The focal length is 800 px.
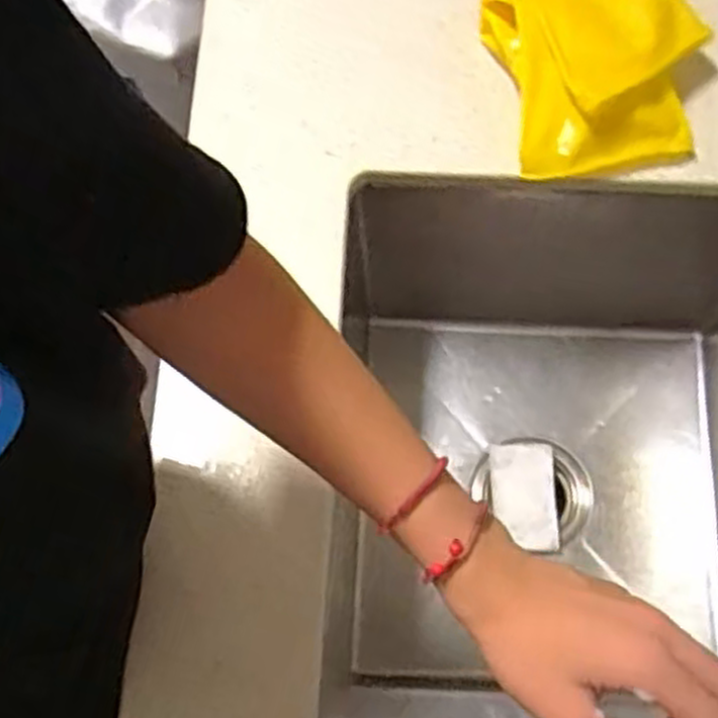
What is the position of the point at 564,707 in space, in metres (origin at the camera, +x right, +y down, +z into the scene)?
(0.092, 0.155, 0.336)

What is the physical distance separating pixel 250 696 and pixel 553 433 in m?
0.412

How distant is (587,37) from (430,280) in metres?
0.233

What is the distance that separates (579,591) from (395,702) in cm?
18.5

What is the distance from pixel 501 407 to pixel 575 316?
112 millimetres

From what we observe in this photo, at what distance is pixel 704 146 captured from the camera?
2.161 ft

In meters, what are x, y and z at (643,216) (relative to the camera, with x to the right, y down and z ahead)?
(0.226, -0.108, 0.654)

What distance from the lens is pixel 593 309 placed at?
77.0cm

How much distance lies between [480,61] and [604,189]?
5.53 inches

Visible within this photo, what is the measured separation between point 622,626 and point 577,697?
0.037 m

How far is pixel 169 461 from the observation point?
0.531 metres

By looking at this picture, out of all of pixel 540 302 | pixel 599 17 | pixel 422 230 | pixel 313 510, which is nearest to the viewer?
pixel 313 510

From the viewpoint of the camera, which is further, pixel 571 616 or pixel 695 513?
pixel 695 513

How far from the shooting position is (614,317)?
774 mm

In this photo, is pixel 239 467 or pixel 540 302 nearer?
pixel 239 467

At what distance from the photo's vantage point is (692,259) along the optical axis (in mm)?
686

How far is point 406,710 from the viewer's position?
1.567 ft

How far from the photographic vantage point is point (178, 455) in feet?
1.748

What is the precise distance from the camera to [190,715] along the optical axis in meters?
0.465

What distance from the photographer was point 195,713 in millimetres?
465

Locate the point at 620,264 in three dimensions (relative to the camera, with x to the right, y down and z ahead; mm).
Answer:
(227, -77, 711)

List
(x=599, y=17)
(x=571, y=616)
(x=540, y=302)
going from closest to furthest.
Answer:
(x=571, y=616) < (x=599, y=17) < (x=540, y=302)

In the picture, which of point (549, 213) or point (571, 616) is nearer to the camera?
point (571, 616)
